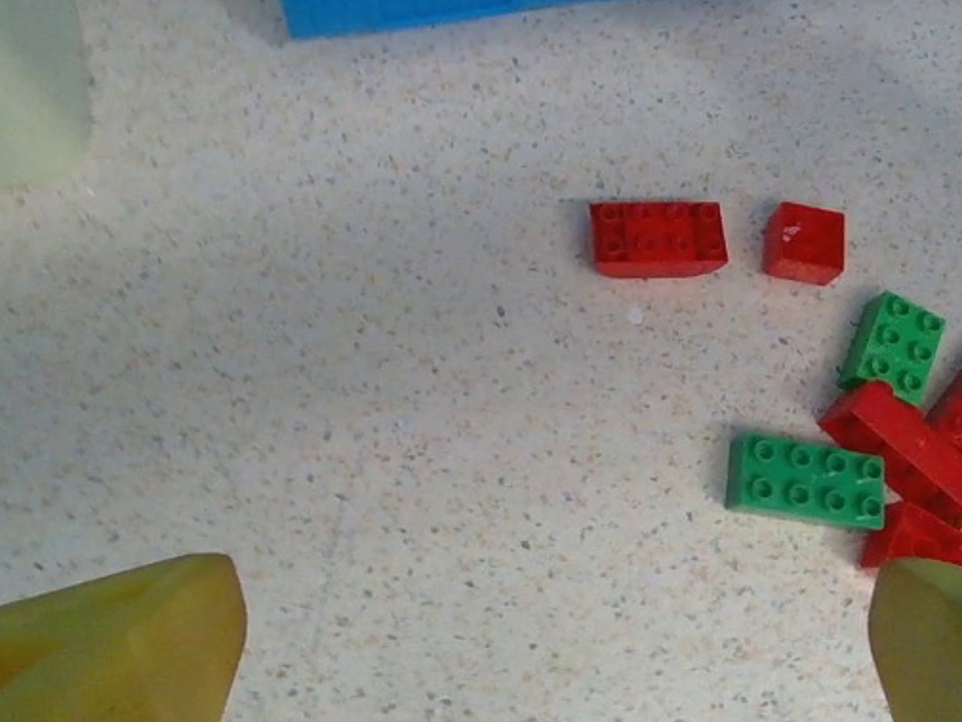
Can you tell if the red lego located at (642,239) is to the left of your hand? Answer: no
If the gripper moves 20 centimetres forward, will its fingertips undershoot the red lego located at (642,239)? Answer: yes
